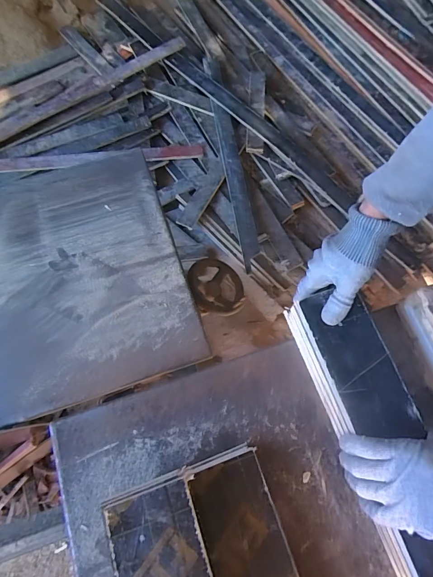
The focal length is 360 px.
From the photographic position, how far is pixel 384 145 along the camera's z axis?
1550 millimetres

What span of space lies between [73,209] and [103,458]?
379 mm

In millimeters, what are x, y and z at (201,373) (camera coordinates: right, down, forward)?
(-21, 118, 496)

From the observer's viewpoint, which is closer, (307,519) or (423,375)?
(307,519)

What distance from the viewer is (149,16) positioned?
1.78 metres

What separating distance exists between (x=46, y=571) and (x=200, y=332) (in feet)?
1.18

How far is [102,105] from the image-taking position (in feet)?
4.73

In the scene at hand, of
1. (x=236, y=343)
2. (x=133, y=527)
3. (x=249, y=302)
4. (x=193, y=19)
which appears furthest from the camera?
(x=193, y=19)

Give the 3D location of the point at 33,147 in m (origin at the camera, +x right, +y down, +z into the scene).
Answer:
(-0.678, -0.522, 1.324)

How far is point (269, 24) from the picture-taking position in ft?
5.98

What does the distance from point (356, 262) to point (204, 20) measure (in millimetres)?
1868

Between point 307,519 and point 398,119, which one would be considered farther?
point 398,119

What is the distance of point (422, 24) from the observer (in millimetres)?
1796

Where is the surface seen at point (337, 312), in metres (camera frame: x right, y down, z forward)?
(0.150, 0.029, 0.443)

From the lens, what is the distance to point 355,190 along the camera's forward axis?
4.465 feet

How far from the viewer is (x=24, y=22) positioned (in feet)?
5.05

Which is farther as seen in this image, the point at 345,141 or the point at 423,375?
the point at 345,141

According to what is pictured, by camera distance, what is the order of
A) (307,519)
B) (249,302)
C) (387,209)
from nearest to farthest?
(387,209) < (307,519) < (249,302)

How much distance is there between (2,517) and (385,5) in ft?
8.74

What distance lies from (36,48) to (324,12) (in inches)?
56.23

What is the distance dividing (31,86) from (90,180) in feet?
4.34

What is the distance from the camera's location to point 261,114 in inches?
58.52

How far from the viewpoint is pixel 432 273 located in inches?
52.09
